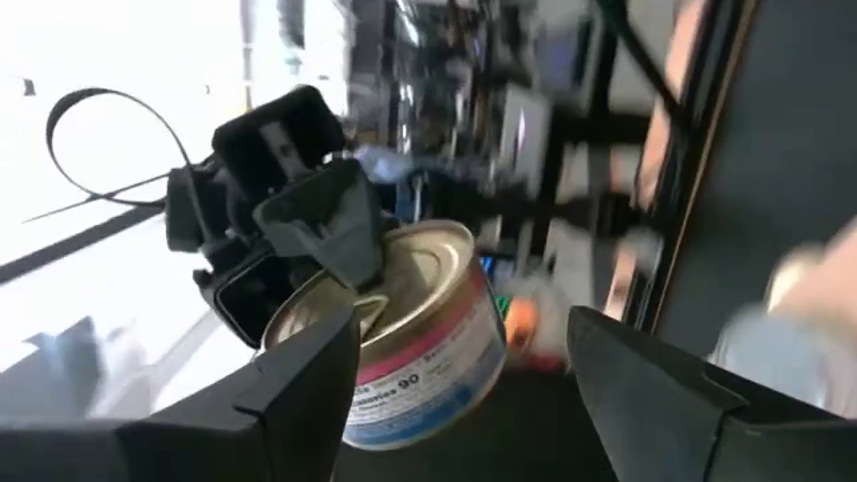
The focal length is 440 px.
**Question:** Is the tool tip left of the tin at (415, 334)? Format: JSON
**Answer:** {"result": false}

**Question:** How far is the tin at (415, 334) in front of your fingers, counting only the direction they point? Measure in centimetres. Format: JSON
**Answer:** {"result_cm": 1.8}

